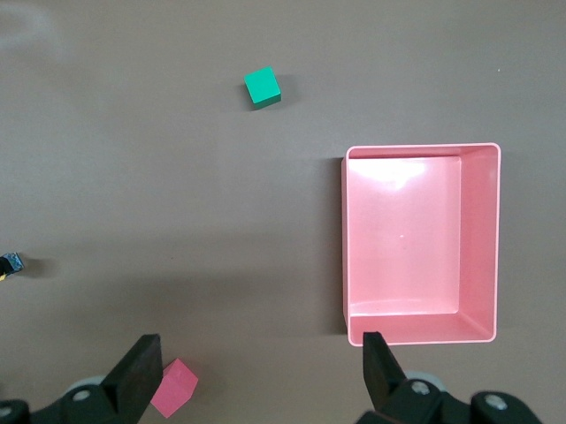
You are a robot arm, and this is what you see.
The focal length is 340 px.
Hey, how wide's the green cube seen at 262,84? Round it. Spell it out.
Two inches.
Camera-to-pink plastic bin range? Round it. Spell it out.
Twenty-five inches.
